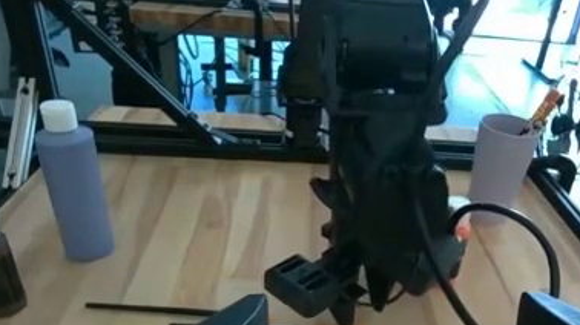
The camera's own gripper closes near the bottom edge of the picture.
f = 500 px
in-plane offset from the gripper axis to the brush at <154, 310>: 8 in left, 7 in down.
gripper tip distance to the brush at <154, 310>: 17 in.
